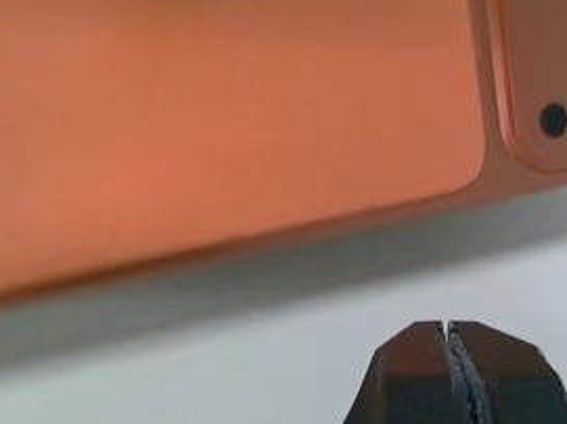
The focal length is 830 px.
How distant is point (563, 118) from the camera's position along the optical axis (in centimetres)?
15.9

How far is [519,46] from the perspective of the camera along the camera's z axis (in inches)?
6.09

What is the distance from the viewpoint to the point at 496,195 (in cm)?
15.8

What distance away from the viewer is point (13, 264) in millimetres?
126

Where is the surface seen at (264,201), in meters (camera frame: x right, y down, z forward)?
(-0.003, -0.002, 0.140)

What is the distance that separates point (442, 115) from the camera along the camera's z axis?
15.3 centimetres

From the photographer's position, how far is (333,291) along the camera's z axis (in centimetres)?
15.7

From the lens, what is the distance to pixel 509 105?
156 mm

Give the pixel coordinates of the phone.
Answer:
[134,67]

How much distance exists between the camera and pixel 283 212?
5.54 inches
